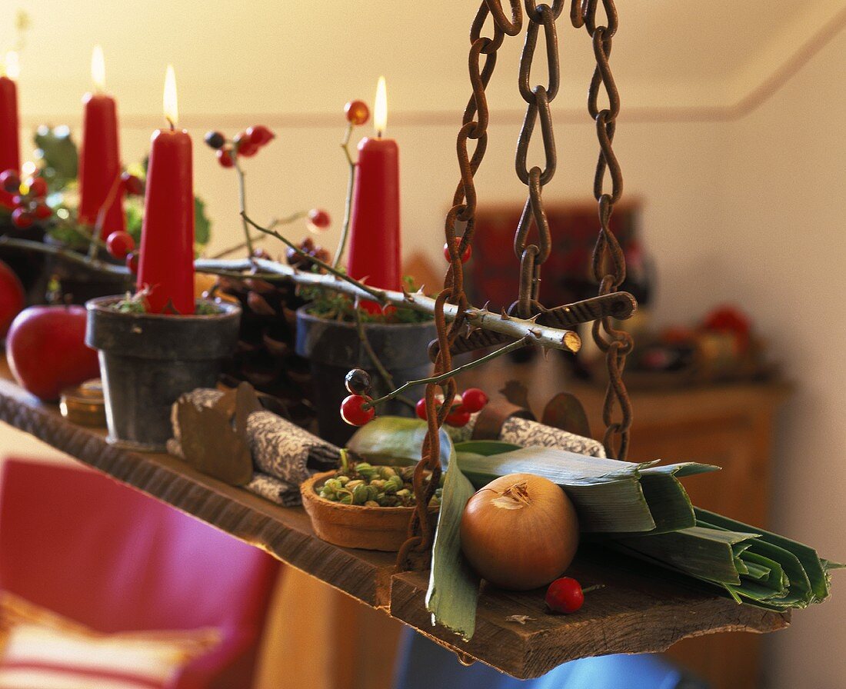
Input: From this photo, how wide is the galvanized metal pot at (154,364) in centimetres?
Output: About 11.6 centimeters across.
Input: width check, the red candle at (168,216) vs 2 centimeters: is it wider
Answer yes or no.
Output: Yes.
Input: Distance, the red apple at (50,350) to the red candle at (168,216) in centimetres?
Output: I get 18.5 centimeters.
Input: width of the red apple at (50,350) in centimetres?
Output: Just about 7.7 centimeters.
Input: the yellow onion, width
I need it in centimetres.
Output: The yellow onion: about 6.9 centimeters.
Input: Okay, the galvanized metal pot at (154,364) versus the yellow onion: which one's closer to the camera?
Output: The yellow onion is nearer.
